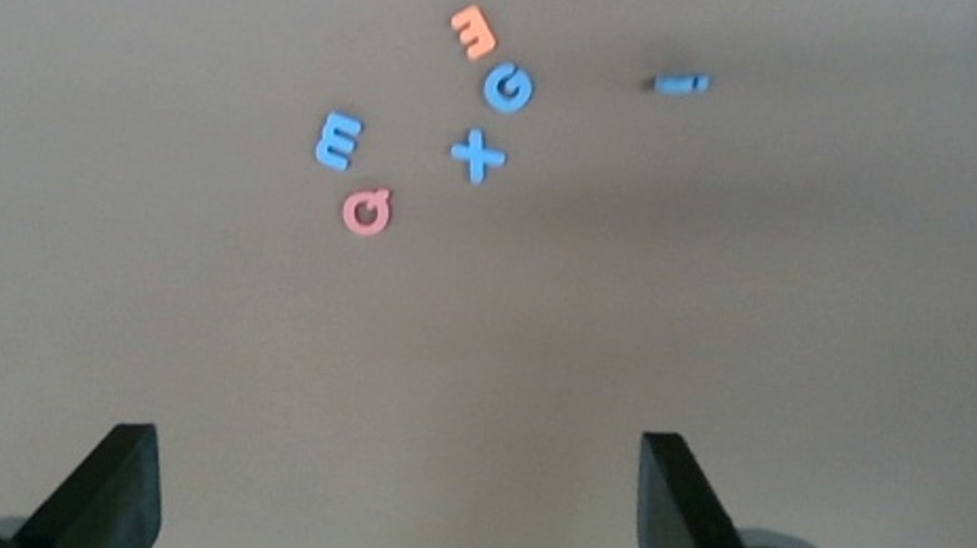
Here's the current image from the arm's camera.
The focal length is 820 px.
alignment offset from the gripper axis to the blue cross-shaped letter = right by 3 centimeters / up by 3 centimeters
the blue cross-shaped letter forward offset from the jaw tips along the gripper's pointing direction = 42 centimeters
